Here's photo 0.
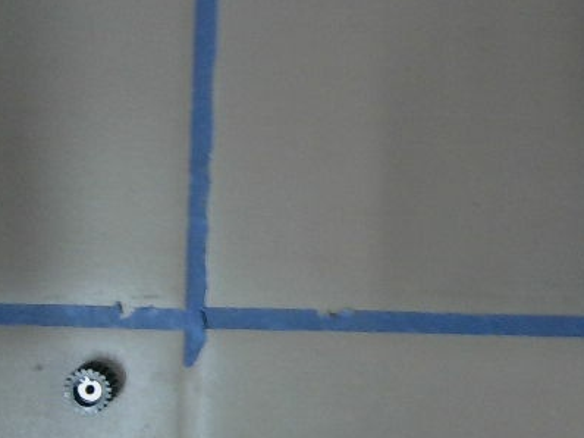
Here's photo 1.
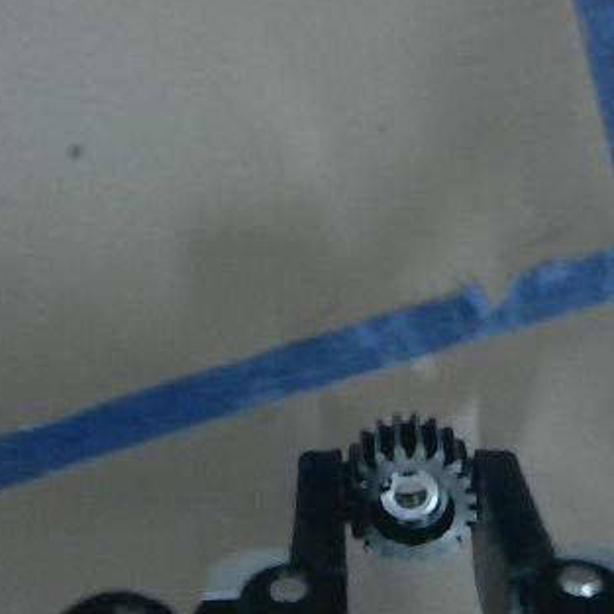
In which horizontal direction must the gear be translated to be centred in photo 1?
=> left
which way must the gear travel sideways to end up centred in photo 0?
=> right
